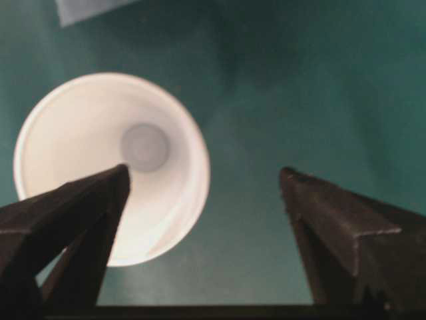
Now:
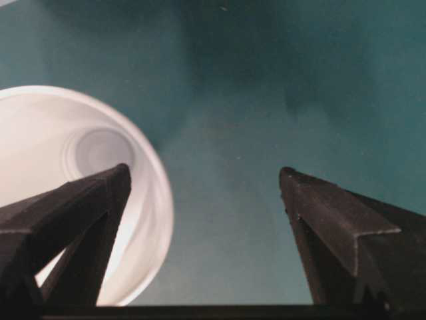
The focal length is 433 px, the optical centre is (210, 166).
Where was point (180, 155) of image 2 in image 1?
[209, 146]
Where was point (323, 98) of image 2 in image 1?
[328, 101]
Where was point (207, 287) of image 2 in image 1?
[227, 262]
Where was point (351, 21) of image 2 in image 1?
[351, 39]
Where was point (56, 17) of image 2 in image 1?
[114, 31]
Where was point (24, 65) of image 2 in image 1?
[86, 68]
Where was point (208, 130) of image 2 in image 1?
[232, 125]
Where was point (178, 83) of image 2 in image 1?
[209, 86]
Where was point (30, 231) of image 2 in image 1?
on the gripper
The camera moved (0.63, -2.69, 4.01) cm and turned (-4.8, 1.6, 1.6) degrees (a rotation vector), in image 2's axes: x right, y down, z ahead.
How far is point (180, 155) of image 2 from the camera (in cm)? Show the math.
Same point in image 1: (209, 146)
Lens distortion: small
With the camera's turn undone = (209, 146) rotated by (4.8, -1.6, -1.6) degrees = (196, 110)
Shift in y = 110 − 155 = -45 px
Pixels from centre = 110 − 166 = -56 px
Depth = (focal length × move down − pixels from centre × move ahead) / shift = (433 × (-2.69) − (-56) × 4.01) / (-45) = (-1164.77 − (-224.56)) / (-45) = -940.21 / (-45) = 20.9 cm
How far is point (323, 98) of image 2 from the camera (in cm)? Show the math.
Same point in image 1: (328, 101)
Lens distortion: small
With the camera's turn undone = (328, 101) rotated by (4.8, -1.6, -1.6) degrees = (315, 61)
Shift in y = 61 − 98 = -37 px
Pixels from centre = 61 − 166 = -105 px
Depth = (focal length × move down − pixels from centre × move ahead) / shift = (433 × (-2.69) − (-105) × 4.01) / (-37) = (-1164.77 − (-421.05)) / (-37) = -743.72 / (-37) = 20.1 cm
